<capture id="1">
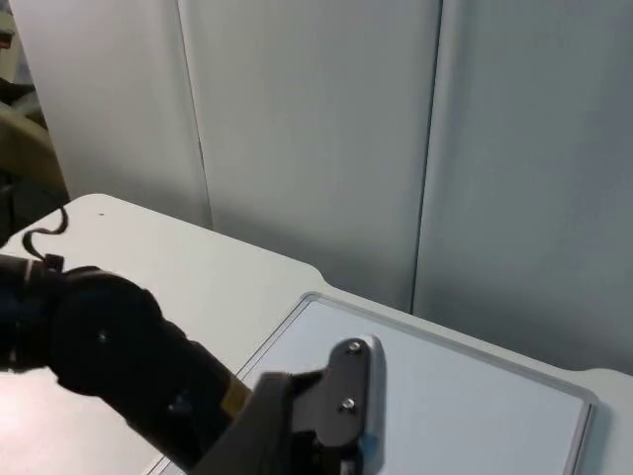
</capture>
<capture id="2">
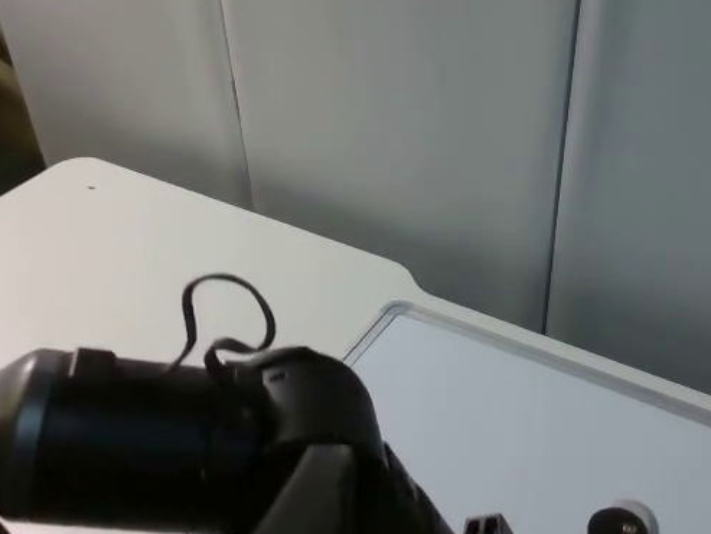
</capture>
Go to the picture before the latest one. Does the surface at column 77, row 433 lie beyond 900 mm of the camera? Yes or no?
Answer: No.
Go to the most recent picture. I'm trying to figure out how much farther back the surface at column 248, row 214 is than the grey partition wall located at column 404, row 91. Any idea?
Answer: 159 mm farther.
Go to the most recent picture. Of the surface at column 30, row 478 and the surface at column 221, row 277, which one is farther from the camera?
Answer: My answer is the surface at column 221, row 277.
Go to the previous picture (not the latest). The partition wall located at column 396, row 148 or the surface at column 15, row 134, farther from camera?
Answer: The surface at column 15, row 134 is deeper.
